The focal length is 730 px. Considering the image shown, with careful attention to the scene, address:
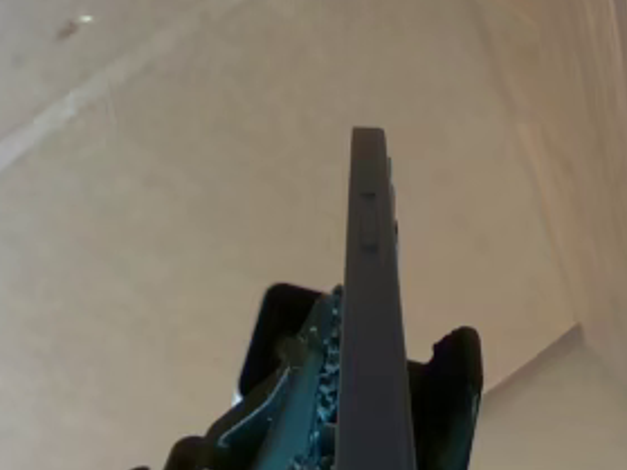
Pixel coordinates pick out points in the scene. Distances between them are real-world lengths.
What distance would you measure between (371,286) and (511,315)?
0.78m

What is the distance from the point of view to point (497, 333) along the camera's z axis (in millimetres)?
860

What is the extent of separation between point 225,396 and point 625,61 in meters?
0.48

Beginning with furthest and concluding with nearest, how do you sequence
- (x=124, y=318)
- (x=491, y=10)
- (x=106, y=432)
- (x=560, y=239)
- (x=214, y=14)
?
(x=560, y=239) > (x=106, y=432) > (x=124, y=318) > (x=491, y=10) > (x=214, y=14)

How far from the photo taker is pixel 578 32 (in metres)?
0.41

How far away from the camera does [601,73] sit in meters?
0.41

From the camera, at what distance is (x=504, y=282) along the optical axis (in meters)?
0.79

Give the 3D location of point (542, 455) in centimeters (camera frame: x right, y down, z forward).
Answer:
(31.0, 29.7, 95.4)

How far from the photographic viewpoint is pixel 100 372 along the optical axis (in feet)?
2.01

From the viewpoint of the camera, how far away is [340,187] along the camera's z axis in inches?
23.43

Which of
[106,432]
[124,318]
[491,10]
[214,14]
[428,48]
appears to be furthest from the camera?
[106,432]

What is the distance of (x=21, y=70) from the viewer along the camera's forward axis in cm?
43.3

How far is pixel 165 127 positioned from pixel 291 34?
10.3 cm

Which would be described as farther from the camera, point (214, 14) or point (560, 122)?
point (560, 122)

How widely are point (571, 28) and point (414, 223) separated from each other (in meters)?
0.28

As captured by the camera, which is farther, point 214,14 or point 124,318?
point 124,318

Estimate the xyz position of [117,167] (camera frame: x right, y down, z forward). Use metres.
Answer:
(-0.127, -0.044, 0.498)

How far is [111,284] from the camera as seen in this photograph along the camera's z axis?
1.839 feet

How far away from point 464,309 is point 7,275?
465mm

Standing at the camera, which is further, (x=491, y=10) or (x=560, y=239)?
(x=560, y=239)

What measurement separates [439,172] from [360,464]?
571 millimetres

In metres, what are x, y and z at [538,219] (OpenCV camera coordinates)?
(0.236, -0.016, 0.741)

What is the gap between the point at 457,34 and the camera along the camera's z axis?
21.33 inches
